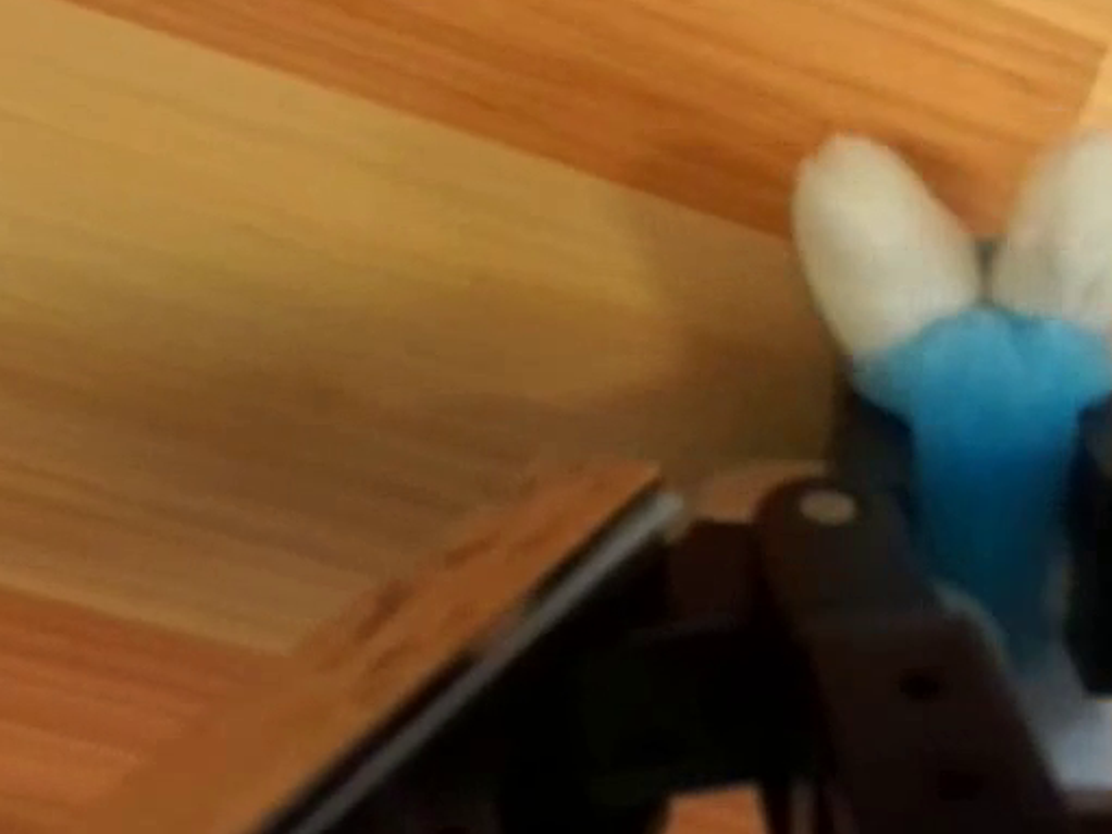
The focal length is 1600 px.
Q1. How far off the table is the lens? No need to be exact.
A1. About 178 millimeters

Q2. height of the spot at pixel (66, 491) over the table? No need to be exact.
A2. About 0 millimeters

